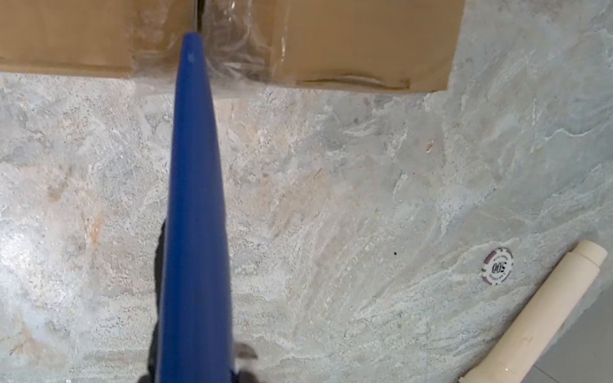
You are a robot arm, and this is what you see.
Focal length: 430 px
Going straight from the cream microphone located at 526,344 to point 73,366 covers 476 millimeters.
In camera coordinates, point 104,127 has a depth of 288 millimeters.
As the crow flies, point 523,64 to the poker chip located at 499,266 is 204 millimeters.
Ranking the poker chip located at 499,266 and the blue-handled blade located at 193,205 by depth, the farther comes out as the poker chip.
Measured from the camera, point 73,366 is 331 millimeters away.
Of point 271,204 and point 523,64, the one farther from the camera is point 523,64.
The z-distance from the camera to the cream microphone located at 526,344 is 564 millimeters.
